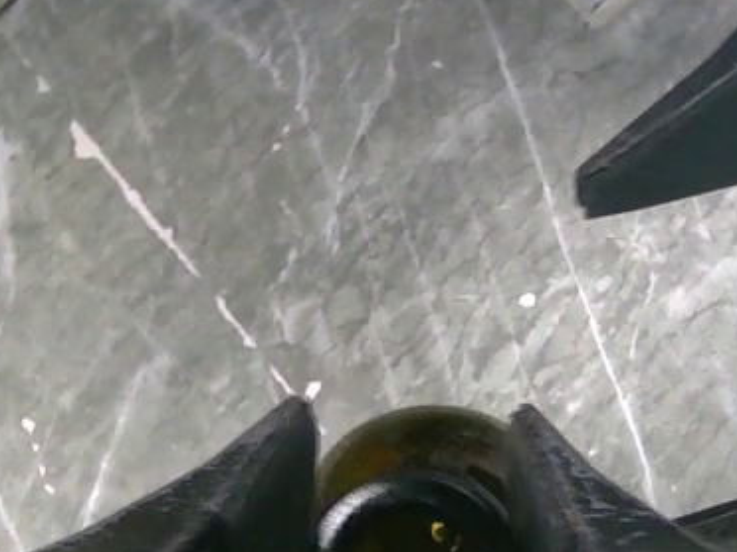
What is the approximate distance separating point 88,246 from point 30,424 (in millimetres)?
86

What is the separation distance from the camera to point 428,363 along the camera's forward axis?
16.08 inches

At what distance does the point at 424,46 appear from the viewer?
1.467 feet

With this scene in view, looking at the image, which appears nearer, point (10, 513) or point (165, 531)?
point (165, 531)

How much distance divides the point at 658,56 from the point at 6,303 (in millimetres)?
349

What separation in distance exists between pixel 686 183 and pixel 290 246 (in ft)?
0.860

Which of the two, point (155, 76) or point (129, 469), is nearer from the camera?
point (129, 469)

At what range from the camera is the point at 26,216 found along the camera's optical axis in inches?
16.61

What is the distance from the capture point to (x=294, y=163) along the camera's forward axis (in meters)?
0.431

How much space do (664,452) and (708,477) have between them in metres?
0.025

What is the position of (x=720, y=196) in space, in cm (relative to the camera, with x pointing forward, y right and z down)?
(43.1, 18.3, -4.1)

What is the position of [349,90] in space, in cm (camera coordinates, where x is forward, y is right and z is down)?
(44.0, -0.8, -9.4)

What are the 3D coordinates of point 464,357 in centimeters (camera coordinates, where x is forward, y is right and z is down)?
(40.9, 4.7, 3.9)

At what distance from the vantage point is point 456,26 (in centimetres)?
45.0

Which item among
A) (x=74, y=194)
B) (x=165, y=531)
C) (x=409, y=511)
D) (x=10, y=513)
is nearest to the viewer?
(x=165, y=531)

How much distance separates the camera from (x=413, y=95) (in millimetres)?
440

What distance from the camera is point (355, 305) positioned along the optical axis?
414 mm

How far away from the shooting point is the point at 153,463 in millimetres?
396

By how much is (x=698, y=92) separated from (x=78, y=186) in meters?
0.333

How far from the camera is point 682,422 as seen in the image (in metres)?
0.403

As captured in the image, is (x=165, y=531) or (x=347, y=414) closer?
(x=165, y=531)

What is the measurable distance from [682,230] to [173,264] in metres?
0.253

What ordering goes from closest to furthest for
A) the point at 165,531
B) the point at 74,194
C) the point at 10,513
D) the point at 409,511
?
the point at 165,531
the point at 409,511
the point at 10,513
the point at 74,194
